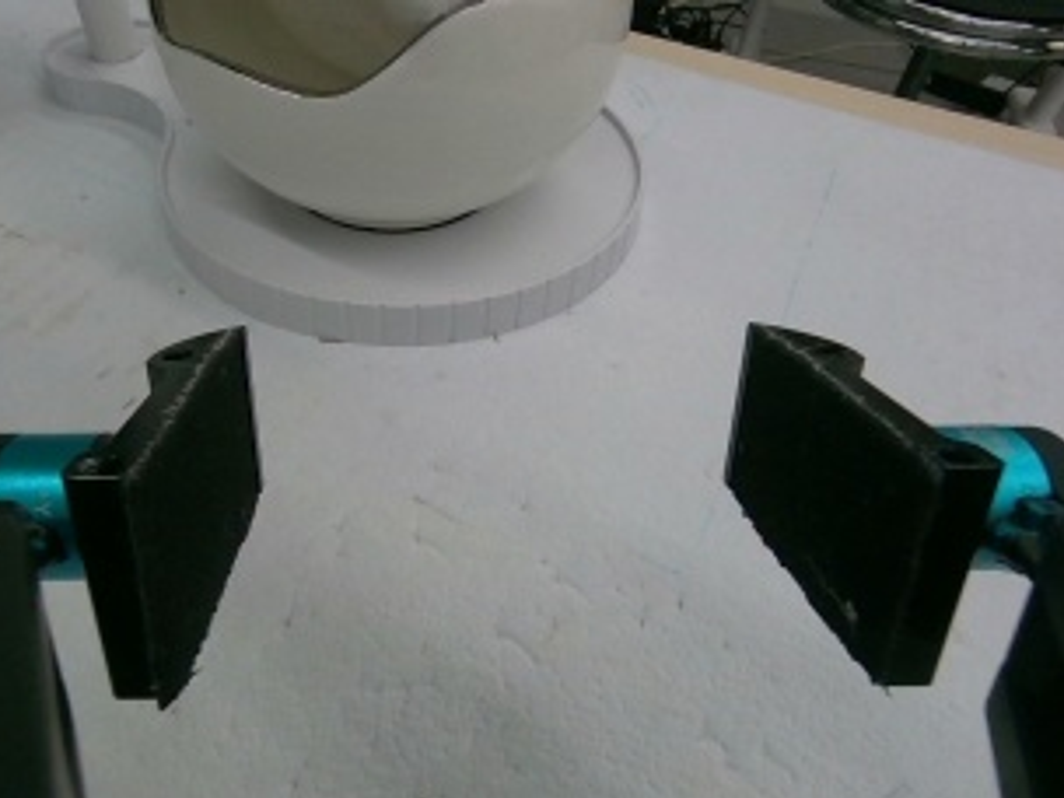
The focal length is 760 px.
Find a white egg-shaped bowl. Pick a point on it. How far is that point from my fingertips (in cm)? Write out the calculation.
Where the fingertips would meet: pixel (493, 463), depth ≈ 11.2 cm
White egg-shaped bowl: pixel (393, 106), depth ≈ 17.6 cm
Forward = object depth - fingertip depth = 17.6 - 11.2 = 6.4 cm
Right of the fingertips ≈ -1.8 cm
Down from the fingertips ≈ -7.9 cm
Total distance = sqrt(forward^2 + right^2 + down^2) = sqrt(6.4^2 + (-1.8)^2 + (-7.9)^2) = 10.3 cm
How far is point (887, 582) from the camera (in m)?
0.08
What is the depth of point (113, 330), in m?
0.22
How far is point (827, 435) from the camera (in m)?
0.09
